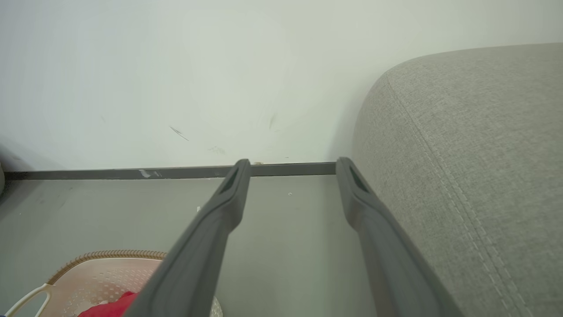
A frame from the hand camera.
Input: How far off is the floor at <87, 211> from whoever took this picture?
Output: The camera sees the floor at <87, 211> at a depth of 64.9 centimeters.
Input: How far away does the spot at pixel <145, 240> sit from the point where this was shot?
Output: The depth of the spot at pixel <145, 240> is 54.8 centimeters.
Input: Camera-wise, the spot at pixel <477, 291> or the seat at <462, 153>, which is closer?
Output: Between the spot at pixel <477, 291> and the seat at <462, 153>, the one closer to the camera is the spot at pixel <477, 291>.
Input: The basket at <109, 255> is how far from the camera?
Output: From the look of it, the basket at <109, 255> is 35.3 centimeters from the camera.
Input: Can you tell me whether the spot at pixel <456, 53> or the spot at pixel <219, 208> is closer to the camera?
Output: Weighing the spot at pixel <456, 53> against the spot at pixel <219, 208> for camera distance, the nearer is the spot at pixel <219, 208>.
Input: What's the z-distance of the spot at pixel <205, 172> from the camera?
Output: The camera is separated from the spot at pixel <205, 172> by 67.6 centimeters.
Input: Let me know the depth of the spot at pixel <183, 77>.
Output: The spot at pixel <183, 77> sits 46.3 centimeters from the camera.
